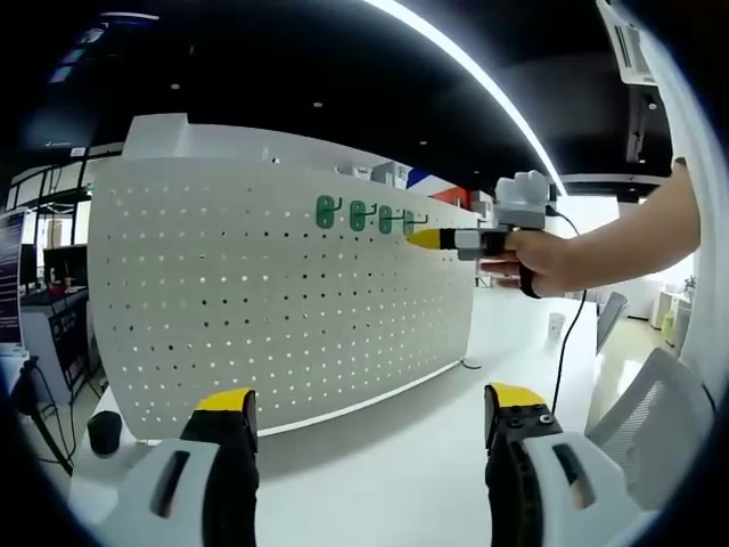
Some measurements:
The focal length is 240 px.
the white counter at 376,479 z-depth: 217 millimeters
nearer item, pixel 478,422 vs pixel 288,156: Pixel 478,422
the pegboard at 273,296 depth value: 280 millimeters
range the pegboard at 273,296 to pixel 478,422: 370 millimeters
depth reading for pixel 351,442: 287 millimeters
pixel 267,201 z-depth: 261 millimeters
